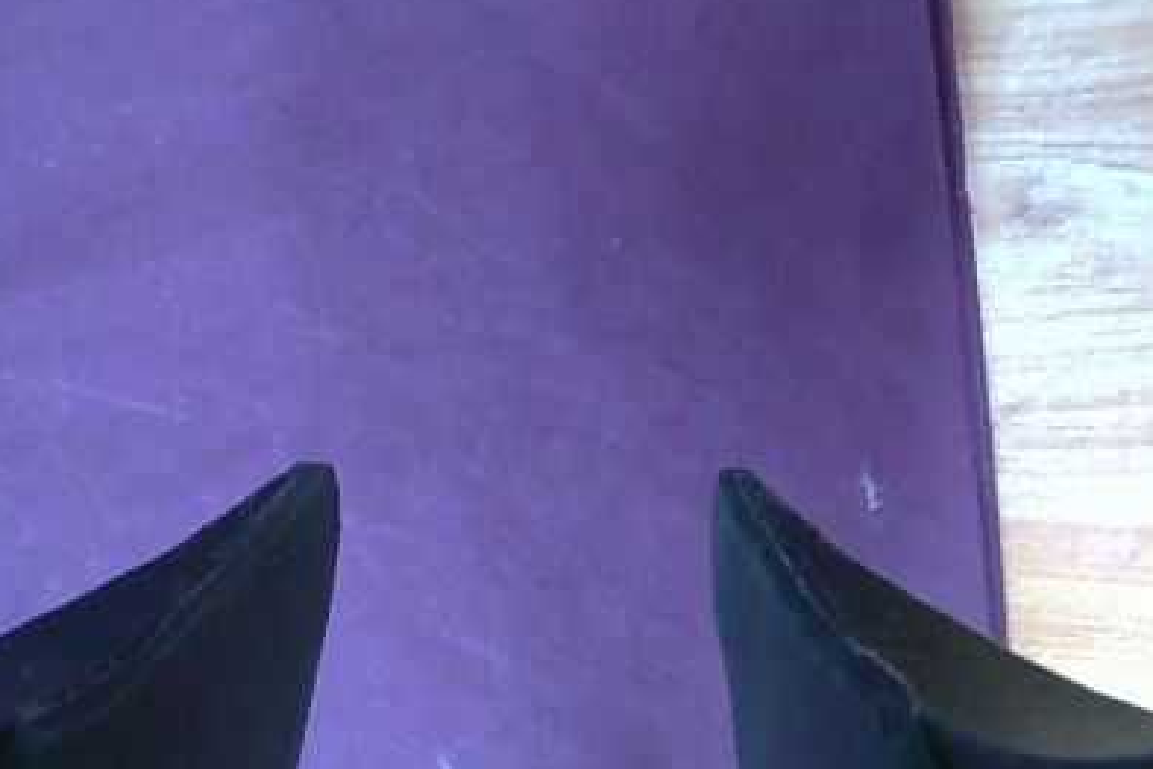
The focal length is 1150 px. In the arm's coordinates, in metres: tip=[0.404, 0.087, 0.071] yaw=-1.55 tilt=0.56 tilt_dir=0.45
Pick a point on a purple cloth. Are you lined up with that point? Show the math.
Purple cloth: pixel (209, 68)
Spot straight below the gripper: (609, 357)
Gap right in the picture ≈ -0.070 m
Gap up in the picture ≈ 0.046 m
Picture right, in the arm's axes = (cos(yaw), sin(yaw)) = (cos(-1.55), sin(-1.55)) = (0.021, -1.000)
Picture up, in the arm's axes = (-sin(yaw), cos(yaw)) = (1.000, 0.021)
Move = gap right × picture right + gap up × picture up = -0.070 × (0.021, -1.000) + 0.046 × (1.000, 0.021) = (0.045, 0.071) m
New position = tip + move = (0.404, 0.087) + (0.045, 0.071) = (0.449, 0.158) m
Distance to move = √(0.045² + 0.071²) = 0.084 m
Lined up (within 0.02 m)? 0.084 ≥ 0.02, so no
